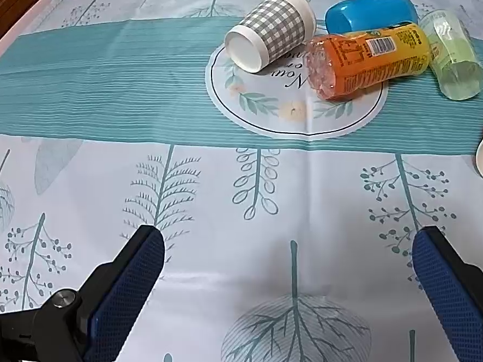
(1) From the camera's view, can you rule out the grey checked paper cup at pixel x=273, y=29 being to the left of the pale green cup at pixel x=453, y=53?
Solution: No
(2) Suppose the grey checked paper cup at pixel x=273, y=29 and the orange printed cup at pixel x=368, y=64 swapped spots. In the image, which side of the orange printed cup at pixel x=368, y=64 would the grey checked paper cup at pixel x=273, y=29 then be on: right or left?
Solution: Right
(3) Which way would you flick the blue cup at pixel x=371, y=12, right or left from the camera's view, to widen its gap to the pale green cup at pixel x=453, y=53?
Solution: Left
